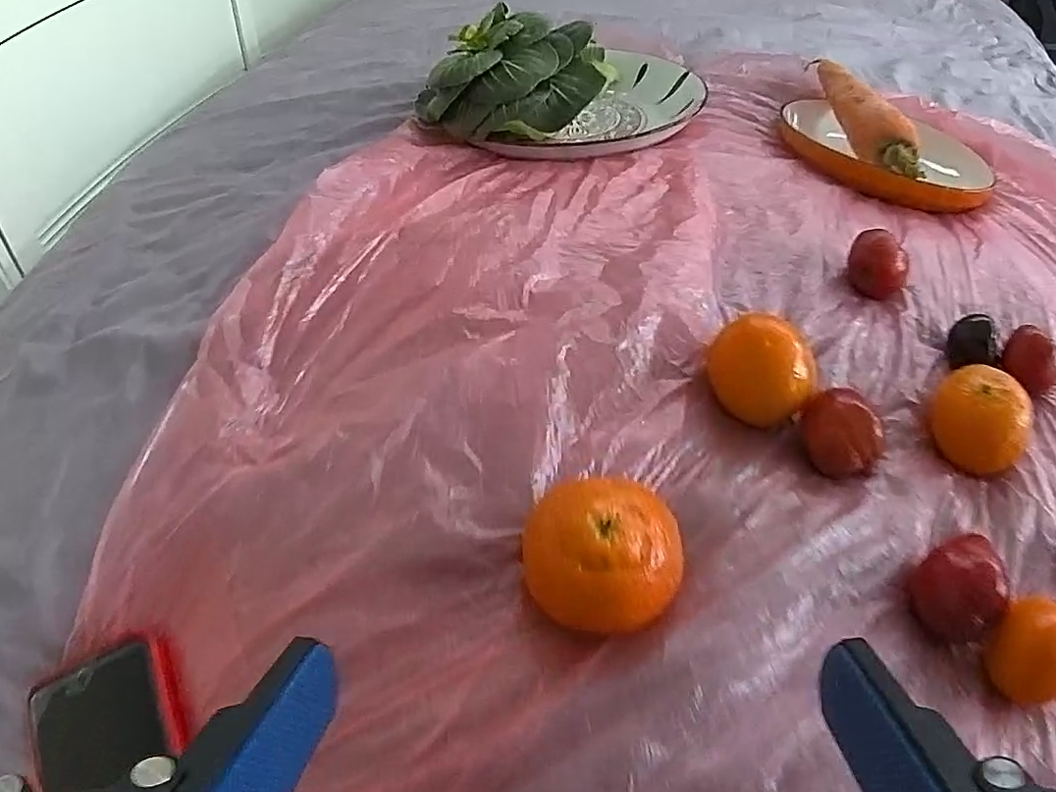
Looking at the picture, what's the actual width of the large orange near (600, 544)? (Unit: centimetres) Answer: The large orange near (600, 544): about 4.3 centimetres.
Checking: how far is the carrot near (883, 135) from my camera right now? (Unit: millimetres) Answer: I'd say 312 millimetres.
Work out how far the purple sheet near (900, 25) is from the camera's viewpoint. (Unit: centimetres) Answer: Maybe 72.2 centimetres.
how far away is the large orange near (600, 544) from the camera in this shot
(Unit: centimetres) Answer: I'd estimate 15.3 centimetres.
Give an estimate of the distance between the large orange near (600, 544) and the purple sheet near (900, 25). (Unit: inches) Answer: Approximately 45.0 inches.
